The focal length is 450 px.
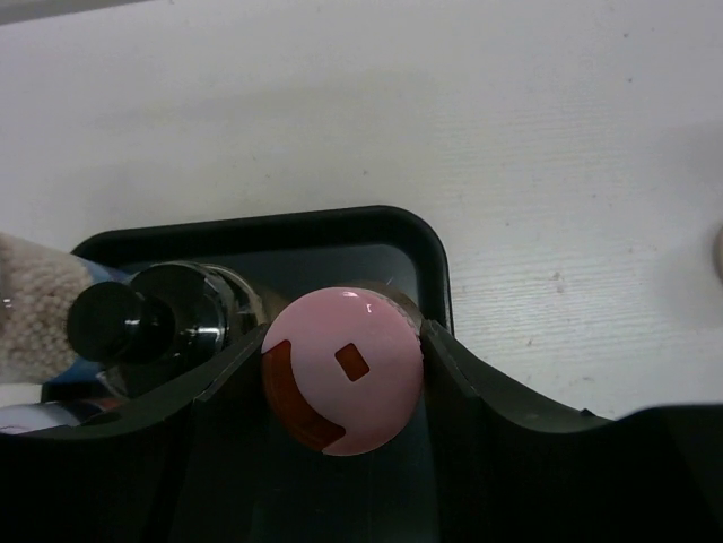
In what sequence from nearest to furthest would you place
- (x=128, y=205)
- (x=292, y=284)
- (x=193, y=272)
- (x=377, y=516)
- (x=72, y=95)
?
(x=193, y=272) < (x=377, y=516) < (x=292, y=284) < (x=128, y=205) < (x=72, y=95)

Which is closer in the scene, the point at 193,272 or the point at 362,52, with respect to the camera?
the point at 193,272

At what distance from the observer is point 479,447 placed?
0.232ft

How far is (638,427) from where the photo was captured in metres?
0.04

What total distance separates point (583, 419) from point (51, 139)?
15.20 inches

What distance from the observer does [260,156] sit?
297 millimetres

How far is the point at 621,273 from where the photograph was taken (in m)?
0.25

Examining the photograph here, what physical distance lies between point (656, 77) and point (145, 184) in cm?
33.9

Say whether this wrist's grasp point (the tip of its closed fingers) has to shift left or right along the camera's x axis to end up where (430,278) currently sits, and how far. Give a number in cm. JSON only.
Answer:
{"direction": "right", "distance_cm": 4.3}

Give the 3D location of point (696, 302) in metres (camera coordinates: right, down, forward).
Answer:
(0.185, 0.015, 0.243)

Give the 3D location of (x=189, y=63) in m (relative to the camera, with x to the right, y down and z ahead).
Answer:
(-0.127, -0.154, 0.320)

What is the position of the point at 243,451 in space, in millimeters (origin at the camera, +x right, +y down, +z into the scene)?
(-28, 42, 104)

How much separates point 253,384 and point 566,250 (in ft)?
0.69

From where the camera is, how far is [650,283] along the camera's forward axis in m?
0.25

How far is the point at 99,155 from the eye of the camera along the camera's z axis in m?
0.31

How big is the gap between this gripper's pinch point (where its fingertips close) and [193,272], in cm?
6.6

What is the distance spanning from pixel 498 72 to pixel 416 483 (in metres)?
0.26

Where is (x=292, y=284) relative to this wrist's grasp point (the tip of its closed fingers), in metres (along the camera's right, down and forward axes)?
(-0.039, -0.014, 0.126)

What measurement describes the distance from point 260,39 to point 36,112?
178mm

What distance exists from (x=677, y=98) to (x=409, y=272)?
0.641ft

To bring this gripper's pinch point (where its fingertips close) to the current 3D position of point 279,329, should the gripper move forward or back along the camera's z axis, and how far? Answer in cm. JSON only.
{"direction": "back", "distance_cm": 2.5}

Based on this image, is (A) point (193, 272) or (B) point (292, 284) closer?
(A) point (193, 272)

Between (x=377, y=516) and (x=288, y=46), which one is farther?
(x=288, y=46)

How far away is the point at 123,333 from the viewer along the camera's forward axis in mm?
132

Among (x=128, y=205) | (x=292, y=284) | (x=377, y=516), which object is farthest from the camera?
(x=128, y=205)

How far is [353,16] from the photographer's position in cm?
31.0

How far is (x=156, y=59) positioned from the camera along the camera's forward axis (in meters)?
0.33
